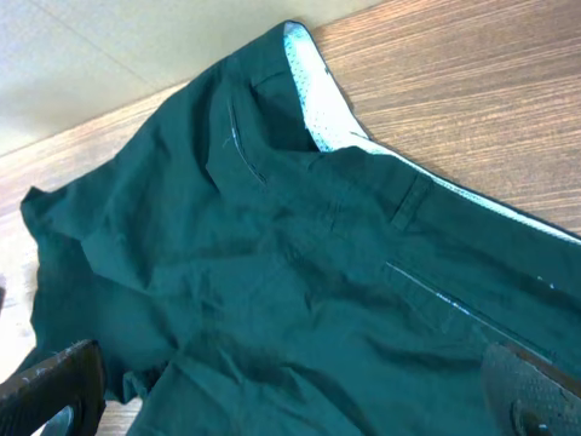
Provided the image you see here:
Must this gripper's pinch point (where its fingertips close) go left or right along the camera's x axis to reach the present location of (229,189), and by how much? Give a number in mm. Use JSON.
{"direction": "left", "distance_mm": 64}

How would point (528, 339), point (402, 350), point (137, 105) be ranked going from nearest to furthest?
point (528, 339), point (402, 350), point (137, 105)

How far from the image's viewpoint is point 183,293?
1.334ft

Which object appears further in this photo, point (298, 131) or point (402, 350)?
point (298, 131)

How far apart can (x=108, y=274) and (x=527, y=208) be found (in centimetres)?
41.4

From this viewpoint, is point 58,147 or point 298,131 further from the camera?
point 58,147

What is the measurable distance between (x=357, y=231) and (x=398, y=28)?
198 millimetres

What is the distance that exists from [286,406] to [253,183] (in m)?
0.203

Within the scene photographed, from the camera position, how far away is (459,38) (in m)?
0.339

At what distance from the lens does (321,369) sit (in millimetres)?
330

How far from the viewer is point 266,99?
401 millimetres

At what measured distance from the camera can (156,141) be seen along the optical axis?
0.437 m

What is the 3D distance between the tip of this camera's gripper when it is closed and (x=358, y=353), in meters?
0.243

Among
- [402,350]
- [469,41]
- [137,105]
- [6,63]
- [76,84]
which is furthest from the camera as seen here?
[137,105]

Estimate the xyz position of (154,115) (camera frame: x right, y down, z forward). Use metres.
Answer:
(-0.153, -0.115, 0.446)

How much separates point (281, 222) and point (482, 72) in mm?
218

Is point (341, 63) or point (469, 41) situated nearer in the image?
point (469, 41)

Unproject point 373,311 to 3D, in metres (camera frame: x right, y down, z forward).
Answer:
(0.069, 0.077, 0.322)

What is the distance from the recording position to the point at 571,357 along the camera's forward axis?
0.252m

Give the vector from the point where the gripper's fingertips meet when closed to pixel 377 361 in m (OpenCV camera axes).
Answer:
(0.067, 0.080, 0.217)

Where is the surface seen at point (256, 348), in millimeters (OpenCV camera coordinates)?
(-31, 119, 361)

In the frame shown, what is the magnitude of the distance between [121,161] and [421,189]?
341mm

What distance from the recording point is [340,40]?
0.392 metres

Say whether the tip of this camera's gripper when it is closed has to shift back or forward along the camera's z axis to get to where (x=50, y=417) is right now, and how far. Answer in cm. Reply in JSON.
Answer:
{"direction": "back", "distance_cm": 1.9}

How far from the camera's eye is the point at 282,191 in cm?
37.4

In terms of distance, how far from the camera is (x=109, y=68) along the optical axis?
444mm

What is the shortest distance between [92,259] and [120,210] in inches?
2.72
